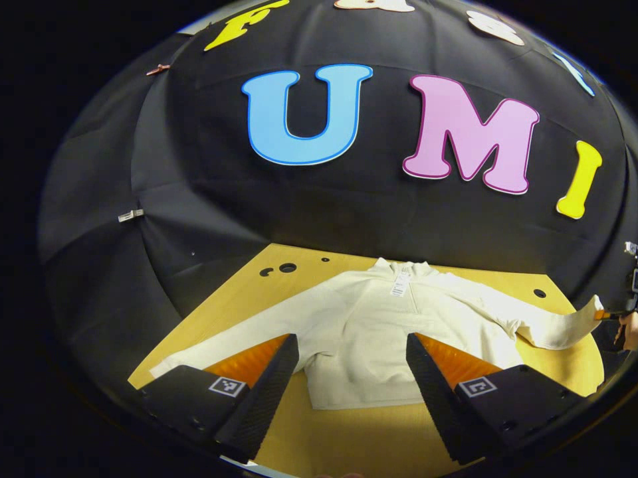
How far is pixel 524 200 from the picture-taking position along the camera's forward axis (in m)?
0.348

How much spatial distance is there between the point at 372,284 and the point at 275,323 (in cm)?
27.6

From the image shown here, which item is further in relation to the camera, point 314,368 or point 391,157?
point 391,157

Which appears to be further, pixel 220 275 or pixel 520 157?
pixel 220 275

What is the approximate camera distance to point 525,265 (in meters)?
0.463

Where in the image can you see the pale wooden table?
(354,438)

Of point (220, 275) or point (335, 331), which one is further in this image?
point (220, 275)

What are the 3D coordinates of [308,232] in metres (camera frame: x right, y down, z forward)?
(-0.035, -0.023, 0.671)

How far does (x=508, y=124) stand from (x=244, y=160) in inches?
27.25

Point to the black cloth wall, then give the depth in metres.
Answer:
[354,219], 0.583 metres

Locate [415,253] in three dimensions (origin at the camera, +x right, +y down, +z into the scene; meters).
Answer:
(0.289, 0.051, 0.594)

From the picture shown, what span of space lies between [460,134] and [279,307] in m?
0.608

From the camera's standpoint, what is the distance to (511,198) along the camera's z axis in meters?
0.364

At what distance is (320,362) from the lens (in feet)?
1.032

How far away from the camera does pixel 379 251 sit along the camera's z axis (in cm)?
63.6

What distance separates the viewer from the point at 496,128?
0.282m

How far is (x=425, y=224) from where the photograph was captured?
51.7 cm

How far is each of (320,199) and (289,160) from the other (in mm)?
147

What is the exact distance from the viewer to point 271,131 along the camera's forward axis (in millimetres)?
472
